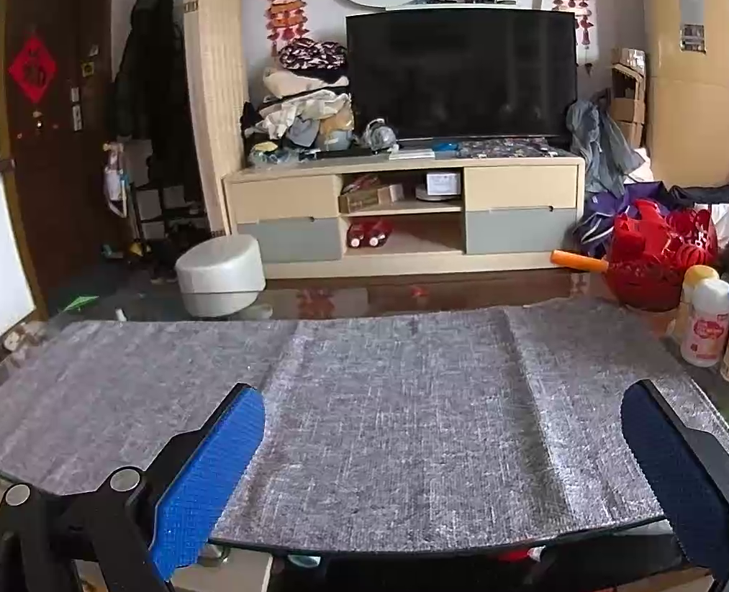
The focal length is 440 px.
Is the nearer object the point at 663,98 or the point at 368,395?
the point at 368,395

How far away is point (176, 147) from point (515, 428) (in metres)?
2.19

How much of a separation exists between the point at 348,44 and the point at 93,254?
1.91 m

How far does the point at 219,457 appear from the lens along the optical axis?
0.10m

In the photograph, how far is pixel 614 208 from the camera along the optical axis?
157.2 centimetres

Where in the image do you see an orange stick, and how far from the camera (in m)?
[577, 262], 0.605 m

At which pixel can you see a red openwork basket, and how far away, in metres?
(663,253), 0.536 metres

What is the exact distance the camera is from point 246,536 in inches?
12.86

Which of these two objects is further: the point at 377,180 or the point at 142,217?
the point at 142,217

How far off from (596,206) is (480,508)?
161.1 cm

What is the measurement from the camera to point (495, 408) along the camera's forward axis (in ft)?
1.46

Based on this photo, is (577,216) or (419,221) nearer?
(577,216)

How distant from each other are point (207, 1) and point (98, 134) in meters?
1.21

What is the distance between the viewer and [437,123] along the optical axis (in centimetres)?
190.5

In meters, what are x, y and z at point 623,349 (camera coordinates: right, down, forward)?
(0.328, 0.074, 0.496)

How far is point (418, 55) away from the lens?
180.0 cm

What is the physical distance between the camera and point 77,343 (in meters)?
0.67

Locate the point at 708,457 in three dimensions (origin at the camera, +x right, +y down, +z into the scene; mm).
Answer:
(66, 34, 64)

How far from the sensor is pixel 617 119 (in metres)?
1.61
